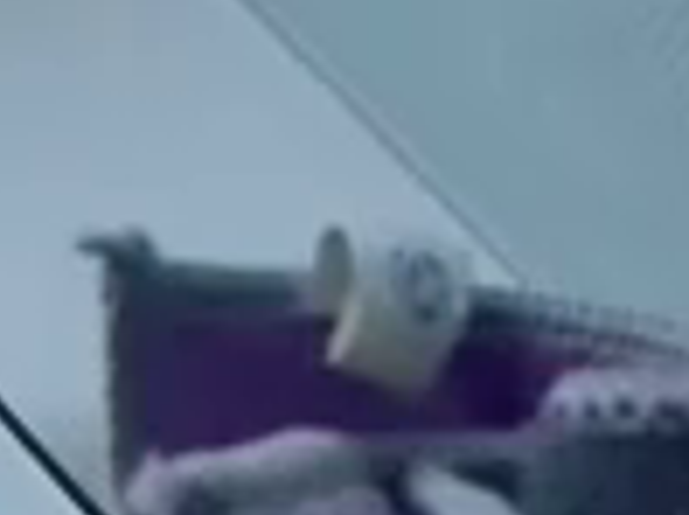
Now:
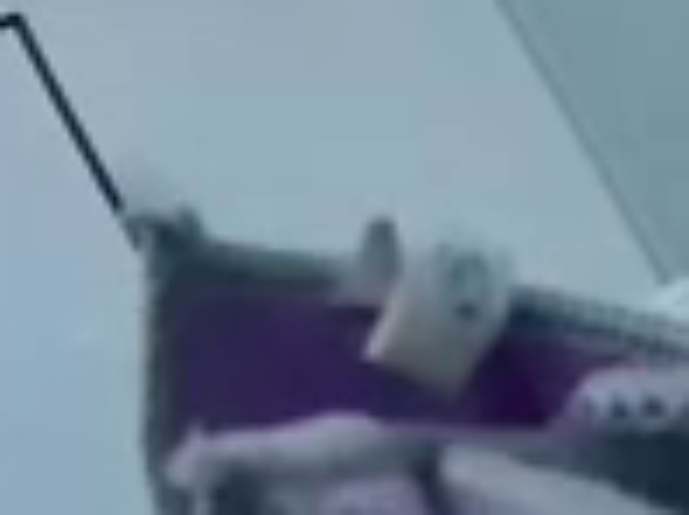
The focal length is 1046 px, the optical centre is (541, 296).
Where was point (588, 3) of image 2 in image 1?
[474, 126]
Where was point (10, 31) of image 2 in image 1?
out of view
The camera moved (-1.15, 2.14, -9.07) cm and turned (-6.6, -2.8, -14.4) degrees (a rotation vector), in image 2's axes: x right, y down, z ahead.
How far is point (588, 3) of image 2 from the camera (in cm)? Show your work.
Match in image 1: (474, 126)
Lens distortion: small
With the camera's turn undone = (474, 126) rotated by (6.6, 2.8, 14.4) degrees = (584, -4)
Shift in y = -4 - 3 = -7 px, too small to triangulate
Depth ~ 153.6 cm
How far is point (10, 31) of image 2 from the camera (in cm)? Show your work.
Match in image 1: out of view, so can't triangulate
Depth ~ 144.6 cm
